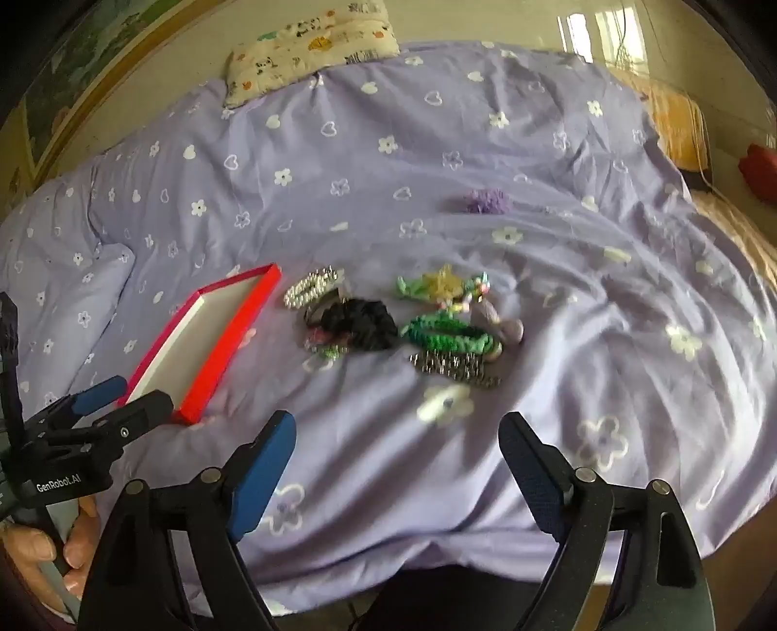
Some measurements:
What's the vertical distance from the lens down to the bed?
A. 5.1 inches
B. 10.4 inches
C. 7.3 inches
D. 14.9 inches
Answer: C. 7.3 inches
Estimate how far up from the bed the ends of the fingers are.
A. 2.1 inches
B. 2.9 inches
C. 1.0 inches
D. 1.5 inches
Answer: B. 2.9 inches
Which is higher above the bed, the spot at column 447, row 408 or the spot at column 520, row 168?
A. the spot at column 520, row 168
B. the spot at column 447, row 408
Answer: A. the spot at column 520, row 168
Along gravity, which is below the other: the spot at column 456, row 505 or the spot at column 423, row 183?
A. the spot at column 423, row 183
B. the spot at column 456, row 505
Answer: B. the spot at column 456, row 505
